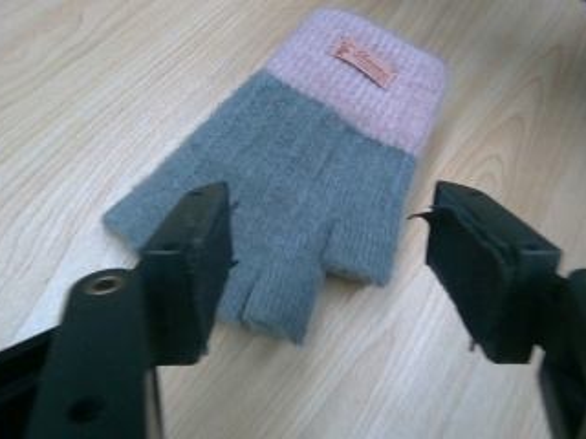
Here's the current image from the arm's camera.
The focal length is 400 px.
- If the image were rotated by two quarter turns, would the labelled pink cuff near [385, 105] sit on the right or left?
- left
- To tow the labelled pink cuff near [385, 105] closer to the centre of the photo, which side of it should the rope be tied to, left or right?
- left
